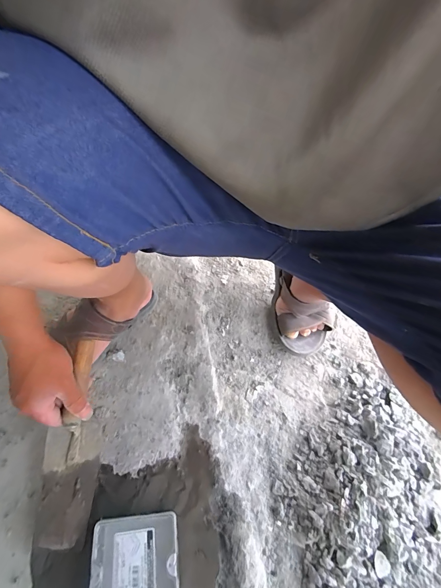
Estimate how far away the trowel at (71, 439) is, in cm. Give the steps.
Edges: (84, 339), (59, 550)
Actual size ≈ 28.2 cm
Size in the image = sqrt((84 - 59)^2 + (550 - 339)^2) = 212 px
Focal length ≈ 300 px
Depth = focal length * actual size / size in the image = 300 * 28.2 / 212 = 39.9 cm
